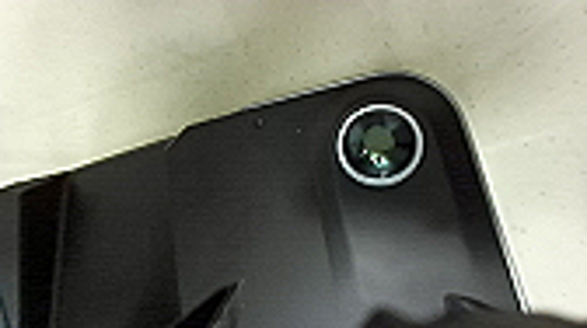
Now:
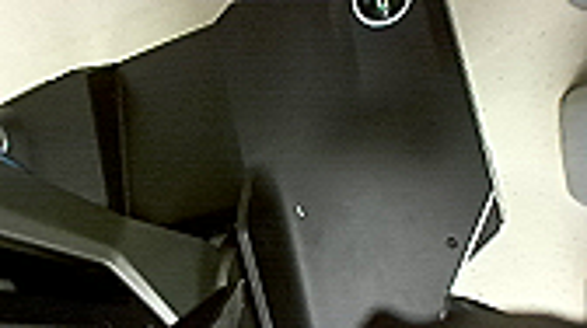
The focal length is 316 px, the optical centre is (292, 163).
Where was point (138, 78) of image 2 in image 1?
[88, 186]
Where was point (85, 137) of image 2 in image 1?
[5, 268]
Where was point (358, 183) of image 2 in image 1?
out of view
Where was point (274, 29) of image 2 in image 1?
[234, 168]
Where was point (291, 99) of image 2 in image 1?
[250, 269]
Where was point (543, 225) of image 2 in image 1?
out of view
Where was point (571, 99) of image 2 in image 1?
out of view
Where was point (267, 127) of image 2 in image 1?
hidden
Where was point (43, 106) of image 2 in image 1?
out of view
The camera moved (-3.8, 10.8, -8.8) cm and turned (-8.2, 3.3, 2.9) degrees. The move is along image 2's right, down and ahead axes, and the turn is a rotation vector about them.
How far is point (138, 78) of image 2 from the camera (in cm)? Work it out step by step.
Match in image 1: (88, 186)
Lens distortion: small
With the camera's turn undone = (88, 186) rotated by (8.2, -3.3, -2.9) degrees = (62, 152)
Shift in x = 62 − 138 = -76 px
Pixels from centre = 62 − 292 = -230 px
Depth = (focal length × move right − pixels from centre × move ahead) / shift = (316 × (-3.8) − (-230) × (-8.8)) / (-76) = (-1200.8 − 2024) / (-76) = -3224.8 / (-76) = 42.4 cm
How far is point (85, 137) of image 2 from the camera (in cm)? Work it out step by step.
Match in image 1: (5, 268)
Lens distortion: small
With the camera's turn undone = (5, 268) rotated by (8.2, -3.3, -2.9) degrees = (-12, 239)
Shift in y = 239 − 137 = 102 px
Pixels from centre = 239 − 163 = 76 px
Depth = (focal length × move down − pixels from centre × move ahead) / shift = (316 × 10.8 − 76 × (-8.8)) / 102 = (3412.8 − (-668.8)) / 102 = 4081.6 / 102 = 40.0 cm
